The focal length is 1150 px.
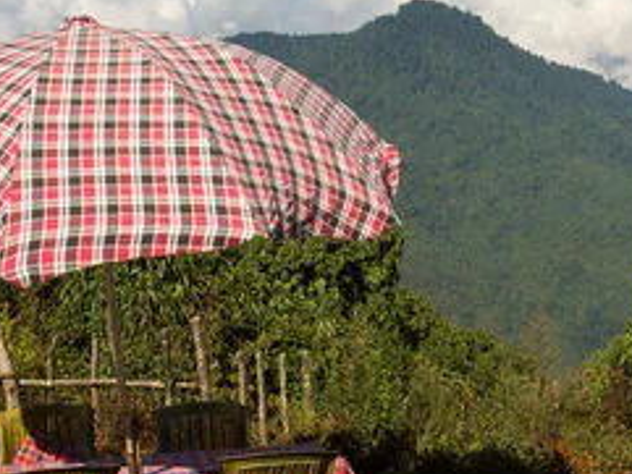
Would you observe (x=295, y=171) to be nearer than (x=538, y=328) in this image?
Yes

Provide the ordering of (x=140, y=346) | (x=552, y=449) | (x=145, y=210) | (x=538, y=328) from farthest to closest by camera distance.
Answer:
1. (x=538, y=328)
2. (x=140, y=346)
3. (x=552, y=449)
4. (x=145, y=210)

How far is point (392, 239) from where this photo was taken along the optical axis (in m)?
18.3

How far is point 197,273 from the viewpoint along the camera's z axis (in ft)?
48.1

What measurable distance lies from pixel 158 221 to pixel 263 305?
1092 centimetres

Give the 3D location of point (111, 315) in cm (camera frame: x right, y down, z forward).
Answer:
(-96, 37, 561)

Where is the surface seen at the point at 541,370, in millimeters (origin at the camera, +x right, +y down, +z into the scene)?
(3009, 1789, 15152)

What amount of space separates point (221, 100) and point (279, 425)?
622cm

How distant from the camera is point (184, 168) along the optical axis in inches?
167

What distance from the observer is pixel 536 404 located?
1012cm

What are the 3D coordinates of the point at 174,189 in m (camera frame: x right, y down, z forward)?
(-0.50, -0.17, 4.17)

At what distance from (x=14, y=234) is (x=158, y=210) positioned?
48 centimetres

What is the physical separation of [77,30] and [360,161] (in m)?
1.34

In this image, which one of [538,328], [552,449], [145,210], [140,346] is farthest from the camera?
[538,328]

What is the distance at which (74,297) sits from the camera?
48.0 feet

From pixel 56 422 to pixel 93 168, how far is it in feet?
10.5

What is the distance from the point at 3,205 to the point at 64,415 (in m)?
3.09

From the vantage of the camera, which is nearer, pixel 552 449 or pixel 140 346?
pixel 552 449

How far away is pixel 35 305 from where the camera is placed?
566 inches

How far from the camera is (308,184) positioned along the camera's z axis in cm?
468

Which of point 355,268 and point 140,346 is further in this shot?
point 355,268

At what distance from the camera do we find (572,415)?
10.6 metres

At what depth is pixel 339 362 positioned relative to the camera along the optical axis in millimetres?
11382
